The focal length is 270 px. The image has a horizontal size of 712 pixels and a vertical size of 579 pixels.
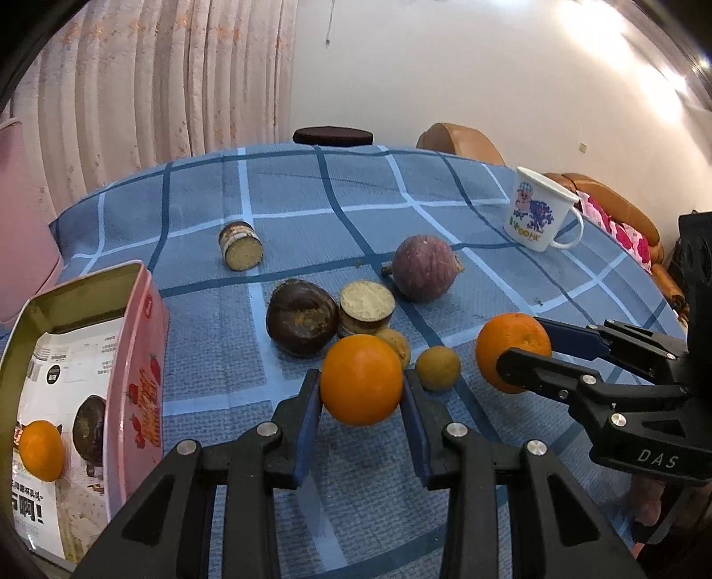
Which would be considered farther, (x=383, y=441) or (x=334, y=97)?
(x=334, y=97)

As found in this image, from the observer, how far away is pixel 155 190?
0.814ft

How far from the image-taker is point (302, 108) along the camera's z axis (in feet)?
6.33

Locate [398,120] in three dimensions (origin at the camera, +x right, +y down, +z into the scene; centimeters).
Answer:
(36.1, -167.4, 203.1)

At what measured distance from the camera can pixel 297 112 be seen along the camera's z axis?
1951 mm

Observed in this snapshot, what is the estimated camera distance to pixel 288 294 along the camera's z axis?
153 millimetres

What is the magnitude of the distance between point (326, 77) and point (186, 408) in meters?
2.61

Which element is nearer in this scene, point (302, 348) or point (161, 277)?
point (302, 348)

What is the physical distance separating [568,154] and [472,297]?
3.21 metres

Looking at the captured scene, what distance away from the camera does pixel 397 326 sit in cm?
18.7

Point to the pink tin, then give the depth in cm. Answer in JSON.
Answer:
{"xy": [134, 356], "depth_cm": 10.3}

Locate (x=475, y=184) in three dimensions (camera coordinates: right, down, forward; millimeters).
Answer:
(193, -203, 390)

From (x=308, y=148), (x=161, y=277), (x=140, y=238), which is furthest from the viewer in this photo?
(x=308, y=148)

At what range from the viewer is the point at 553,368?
98mm

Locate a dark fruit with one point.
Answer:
(89, 430)

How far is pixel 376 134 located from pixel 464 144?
4.281 feet

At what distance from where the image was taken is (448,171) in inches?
14.94

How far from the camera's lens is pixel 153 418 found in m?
0.10

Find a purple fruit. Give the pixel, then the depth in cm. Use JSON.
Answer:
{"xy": [423, 267], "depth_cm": 18.0}

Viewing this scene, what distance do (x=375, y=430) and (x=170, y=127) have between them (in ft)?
4.66
